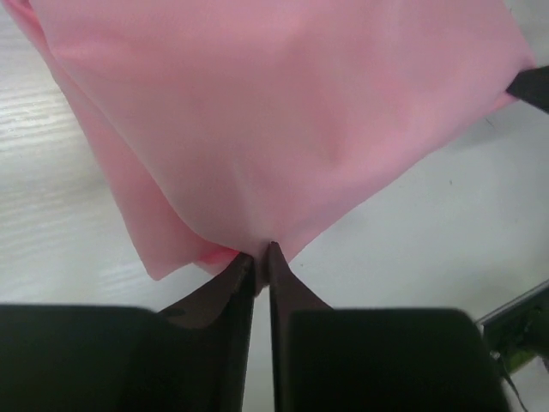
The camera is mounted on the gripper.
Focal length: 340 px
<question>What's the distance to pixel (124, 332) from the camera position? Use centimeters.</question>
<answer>Looks like 3.3 cm.</answer>
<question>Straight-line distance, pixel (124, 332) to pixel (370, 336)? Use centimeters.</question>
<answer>Somewhere around 2.4 cm.</answer>
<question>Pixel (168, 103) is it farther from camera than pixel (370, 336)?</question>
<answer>Yes.</answer>
